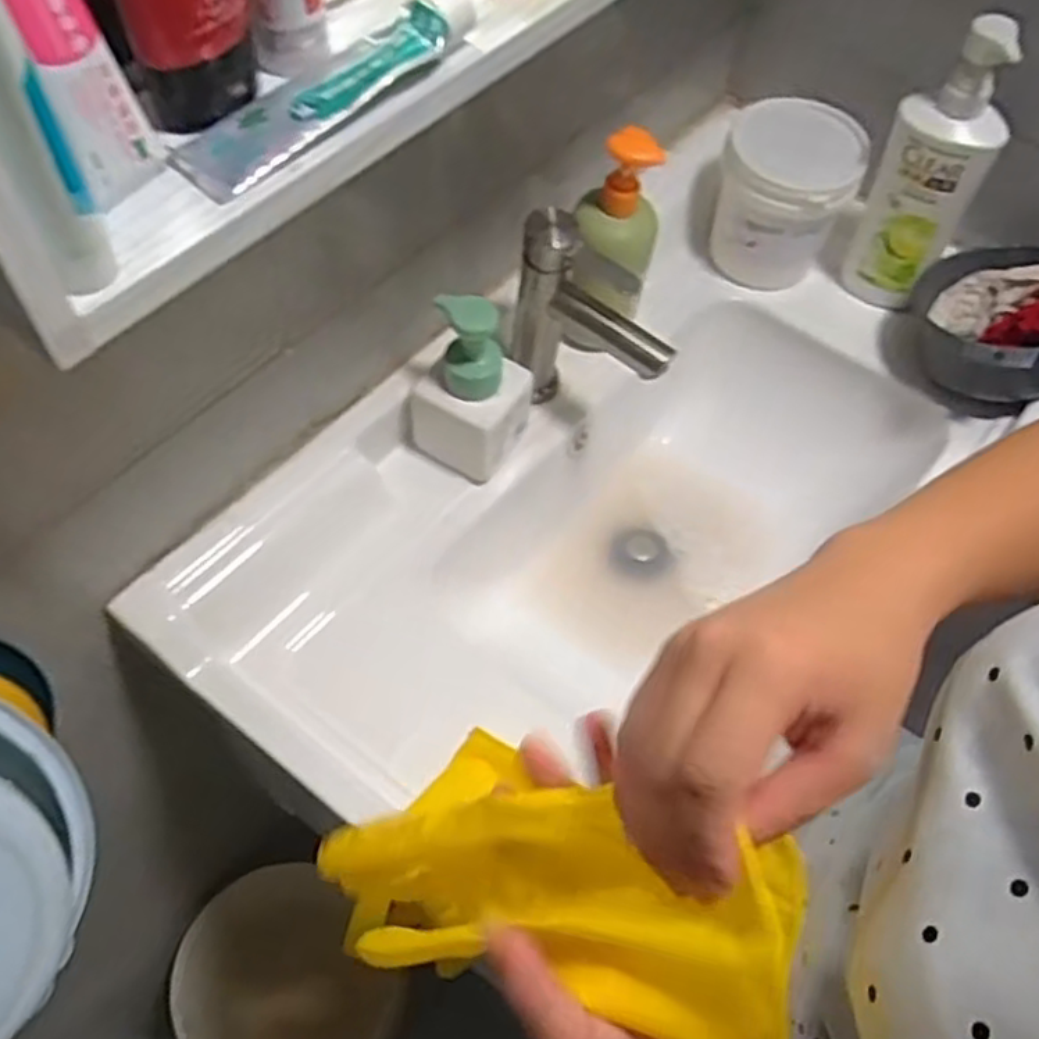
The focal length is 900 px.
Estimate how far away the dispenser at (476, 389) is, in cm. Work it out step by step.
Edge pixels: (474, 296), (474, 484)
Actual span ≈ 14.9 cm
Span in pixels = 484 - 296 = 188 px
Distance = focal length * actual span / span in pixels = 900 * 14.9 / 188 = 71.3 cm
